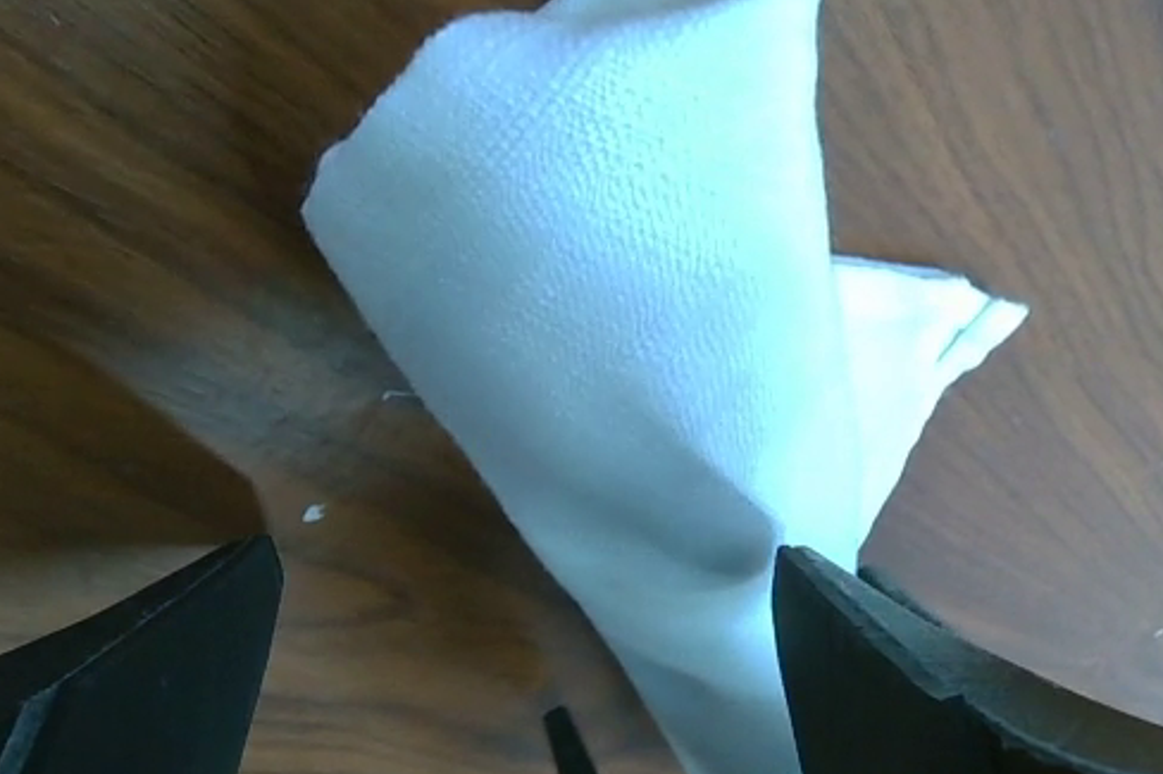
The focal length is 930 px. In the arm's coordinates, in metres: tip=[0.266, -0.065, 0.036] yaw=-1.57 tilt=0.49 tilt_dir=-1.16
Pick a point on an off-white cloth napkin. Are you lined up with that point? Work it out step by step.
Off-white cloth napkin: pixel (570, 220)
Spot straight below the gripper: (463, 467)
Error right in the picture ≈ 0.001 m
Error up in the picture ≈ 0.066 m
Picture right, in the arm's axes = (cos(yaw), sin(yaw)) = (cos(-1.57), sin(-1.57)) = (0.001, -1.000)
Picture up, in the arm's axes = (-sin(yaw), cos(yaw)) = (1.000, 0.001)
Move = error right × picture right + error up × picture up = 0.001 × (0.001, -1.000) + 0.066 × (1.000, 0.001) = (0.066, -0.001) m
Goal = tip + move = (0.266, -0.065) + (0.066, -0.001) = (0.332, -0.066) m
Distance to move = √(0.066² + (-0.001)²) = 0.066 m
Lined up (within 0.02 m)? 0.066 ≥ 0.02, so no
